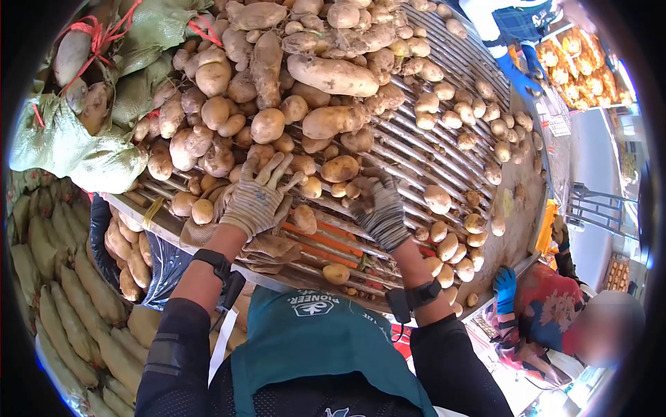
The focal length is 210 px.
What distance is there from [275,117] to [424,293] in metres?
0.384

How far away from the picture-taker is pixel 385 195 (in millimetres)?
362

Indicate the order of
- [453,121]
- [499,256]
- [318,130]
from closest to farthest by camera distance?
[318,130] → [453,121] → [499,256]

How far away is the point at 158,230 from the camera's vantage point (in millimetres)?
350

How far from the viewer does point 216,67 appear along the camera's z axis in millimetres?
259

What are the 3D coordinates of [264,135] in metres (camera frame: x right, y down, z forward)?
(-0.106, -0.128, 0.319)

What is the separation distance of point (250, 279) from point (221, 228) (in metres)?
0.132

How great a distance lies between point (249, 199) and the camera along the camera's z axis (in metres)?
0.343

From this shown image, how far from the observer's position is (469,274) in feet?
1.570

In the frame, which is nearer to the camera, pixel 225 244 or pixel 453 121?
pixel 225 244

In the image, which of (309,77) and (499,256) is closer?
(309,77)

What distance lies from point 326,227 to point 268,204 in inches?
5.56

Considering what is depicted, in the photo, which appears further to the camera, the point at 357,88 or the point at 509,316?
the point at 509,316

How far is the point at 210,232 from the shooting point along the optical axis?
0.346 m

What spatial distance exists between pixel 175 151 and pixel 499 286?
0.942m

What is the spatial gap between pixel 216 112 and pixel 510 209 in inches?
33.49

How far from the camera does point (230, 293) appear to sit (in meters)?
0.293

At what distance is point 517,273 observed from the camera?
0.556 m

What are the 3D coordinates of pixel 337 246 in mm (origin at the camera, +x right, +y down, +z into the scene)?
(16, 69, 462)

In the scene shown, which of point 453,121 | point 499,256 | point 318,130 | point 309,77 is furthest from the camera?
point 499,256

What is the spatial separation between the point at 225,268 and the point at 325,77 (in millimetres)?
326

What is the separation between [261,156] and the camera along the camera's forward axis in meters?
0.342

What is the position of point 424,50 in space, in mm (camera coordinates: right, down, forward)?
(233, -399, 367)
